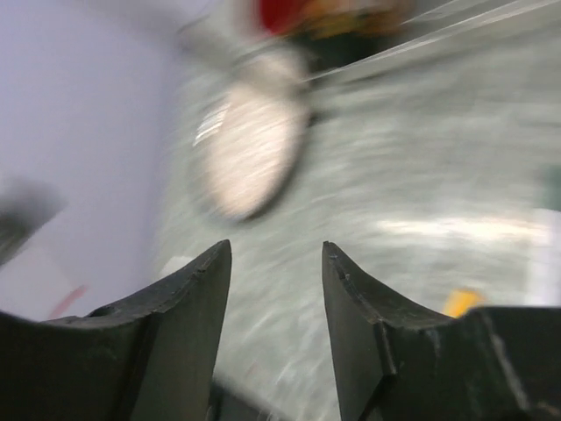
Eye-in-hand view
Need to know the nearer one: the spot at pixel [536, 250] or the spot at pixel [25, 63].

the spot at pixel [536, 250]

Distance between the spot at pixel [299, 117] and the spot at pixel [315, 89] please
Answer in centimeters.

3.9 cm

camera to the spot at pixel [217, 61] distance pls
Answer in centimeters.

65.5 cm

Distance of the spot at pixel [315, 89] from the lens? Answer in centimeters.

42.4 cm

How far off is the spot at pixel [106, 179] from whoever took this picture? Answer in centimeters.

75.2 cm

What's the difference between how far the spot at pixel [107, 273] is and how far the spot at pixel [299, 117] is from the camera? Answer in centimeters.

30.9 cm

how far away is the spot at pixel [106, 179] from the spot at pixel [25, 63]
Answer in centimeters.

26.3 cm

